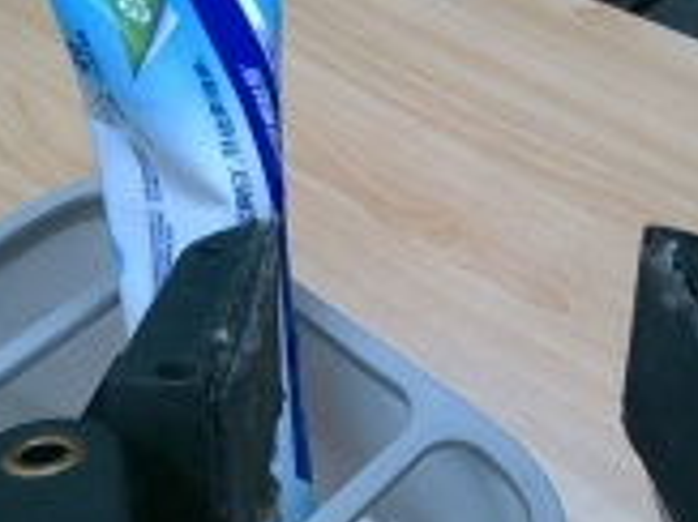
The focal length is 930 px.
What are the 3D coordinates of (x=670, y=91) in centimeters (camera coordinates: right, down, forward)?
(14.4, -7.6, 41.2)

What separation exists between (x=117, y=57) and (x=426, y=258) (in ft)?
0.696

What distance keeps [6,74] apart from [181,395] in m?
0.425

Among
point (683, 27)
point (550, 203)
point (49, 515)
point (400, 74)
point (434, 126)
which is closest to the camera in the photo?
point (49, 515)

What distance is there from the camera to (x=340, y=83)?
43.5 centimetres

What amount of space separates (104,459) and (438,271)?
287mm

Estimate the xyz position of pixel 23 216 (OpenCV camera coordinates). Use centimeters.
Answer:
(-7.6, -1.1, 22.2)

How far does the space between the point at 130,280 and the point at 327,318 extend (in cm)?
4.1

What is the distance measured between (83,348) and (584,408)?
0.559ft

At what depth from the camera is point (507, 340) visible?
327 mm

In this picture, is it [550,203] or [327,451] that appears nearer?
[327,451]

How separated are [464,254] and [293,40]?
0.167 m

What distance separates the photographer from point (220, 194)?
0.168 metres

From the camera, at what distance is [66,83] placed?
45.0 cm

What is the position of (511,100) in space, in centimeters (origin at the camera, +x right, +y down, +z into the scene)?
(7.3, -7.2, 41.6)

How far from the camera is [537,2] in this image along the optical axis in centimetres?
46.7

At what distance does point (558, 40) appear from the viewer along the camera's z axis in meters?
0.445

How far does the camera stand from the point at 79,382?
0.211 m

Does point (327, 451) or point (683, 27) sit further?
point (683, 27)

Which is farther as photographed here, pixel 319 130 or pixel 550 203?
pixel 319 130

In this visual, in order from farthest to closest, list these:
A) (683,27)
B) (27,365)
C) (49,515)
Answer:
1. (683,27)
2. (27,365)
3. (49,515)

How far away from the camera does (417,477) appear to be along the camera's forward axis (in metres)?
0.178

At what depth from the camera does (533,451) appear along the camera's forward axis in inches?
11.64
